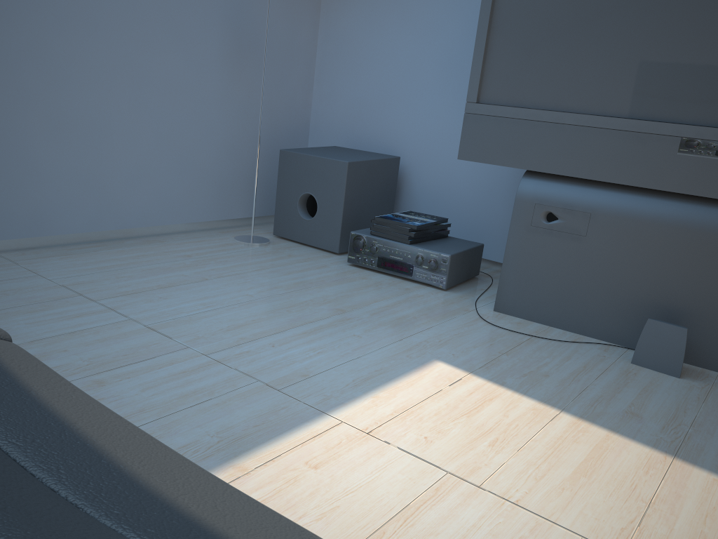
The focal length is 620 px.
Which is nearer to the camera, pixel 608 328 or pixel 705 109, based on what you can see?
pixel 705 109

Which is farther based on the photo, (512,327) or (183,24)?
(183,24)

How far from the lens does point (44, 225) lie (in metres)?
2.29

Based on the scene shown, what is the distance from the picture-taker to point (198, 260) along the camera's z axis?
2385mm

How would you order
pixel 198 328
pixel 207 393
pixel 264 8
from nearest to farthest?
pixel 207 393 → pixel 198 328 → pixel 264 8

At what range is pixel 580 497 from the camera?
3.68 ft

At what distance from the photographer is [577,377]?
1.67 m

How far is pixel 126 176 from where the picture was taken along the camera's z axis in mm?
2515

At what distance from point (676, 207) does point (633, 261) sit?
0.20 meters

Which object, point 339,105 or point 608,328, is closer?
point 608,328

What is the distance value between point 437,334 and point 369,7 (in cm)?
184

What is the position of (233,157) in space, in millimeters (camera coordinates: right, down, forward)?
(-593, -529, 2944)

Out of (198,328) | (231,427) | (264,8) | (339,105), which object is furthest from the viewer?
(339,105)

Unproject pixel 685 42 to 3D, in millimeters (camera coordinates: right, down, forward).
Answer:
(945, -657, 1801)

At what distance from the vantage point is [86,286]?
1933 millimetres

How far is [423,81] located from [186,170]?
3.79ft

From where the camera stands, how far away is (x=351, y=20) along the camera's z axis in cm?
306

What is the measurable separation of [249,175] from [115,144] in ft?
2.43

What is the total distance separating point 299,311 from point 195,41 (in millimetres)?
1383

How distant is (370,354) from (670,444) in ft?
2.41

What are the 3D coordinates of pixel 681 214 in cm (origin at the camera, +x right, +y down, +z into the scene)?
(96, -16, 185)

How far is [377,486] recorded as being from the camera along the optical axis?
3.56ft

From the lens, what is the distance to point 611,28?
190cm
